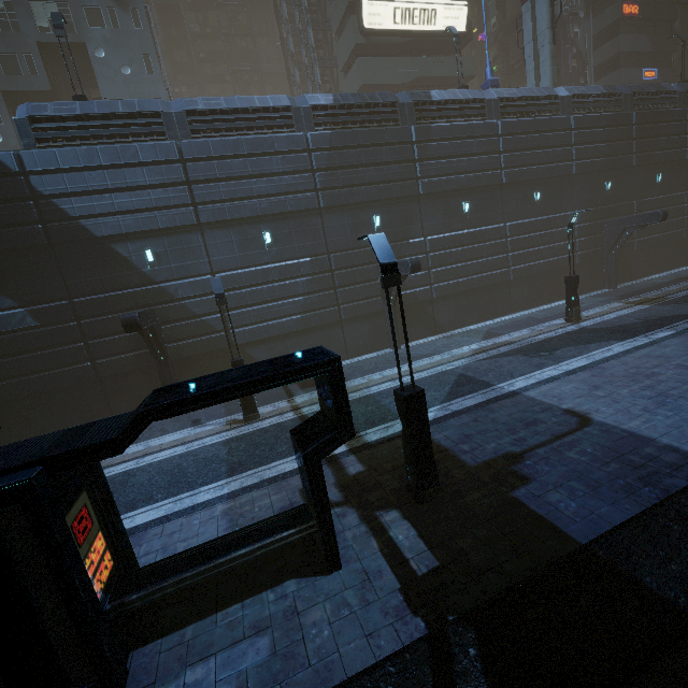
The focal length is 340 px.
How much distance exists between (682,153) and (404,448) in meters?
35.4

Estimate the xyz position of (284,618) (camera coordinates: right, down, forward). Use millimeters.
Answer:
(-938, 4320, 5410)

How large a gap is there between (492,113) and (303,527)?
24.8 meters

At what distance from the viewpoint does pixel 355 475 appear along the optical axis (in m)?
8.73

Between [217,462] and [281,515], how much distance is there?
198 inches

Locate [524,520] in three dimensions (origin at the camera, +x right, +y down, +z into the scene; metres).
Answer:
(3.35, 3.29, 6.39)

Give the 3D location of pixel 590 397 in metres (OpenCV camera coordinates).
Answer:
(7.46, 1.61, 10.41)

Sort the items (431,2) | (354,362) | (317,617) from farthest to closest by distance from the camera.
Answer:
(431,2)
(354,362)
(317,617)

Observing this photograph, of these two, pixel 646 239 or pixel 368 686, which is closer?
pixel 368 686

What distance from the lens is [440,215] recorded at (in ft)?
67.3

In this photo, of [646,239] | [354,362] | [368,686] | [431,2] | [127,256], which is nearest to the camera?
[368,686]

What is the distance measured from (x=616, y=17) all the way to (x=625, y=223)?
2865cm

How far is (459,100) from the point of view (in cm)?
2014

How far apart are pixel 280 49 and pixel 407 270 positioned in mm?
52981

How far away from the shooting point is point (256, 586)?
20.0 feet

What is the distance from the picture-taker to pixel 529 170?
71.9 ft

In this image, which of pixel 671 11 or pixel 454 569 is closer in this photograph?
pixel 454 569

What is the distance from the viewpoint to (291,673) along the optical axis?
464cm

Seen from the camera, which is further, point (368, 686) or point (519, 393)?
point (519, 393)

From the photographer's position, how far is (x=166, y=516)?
854 centimetres

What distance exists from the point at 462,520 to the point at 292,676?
3.77 meters

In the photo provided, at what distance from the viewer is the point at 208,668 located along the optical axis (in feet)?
16.1

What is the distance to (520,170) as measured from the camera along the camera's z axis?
21.7 metres
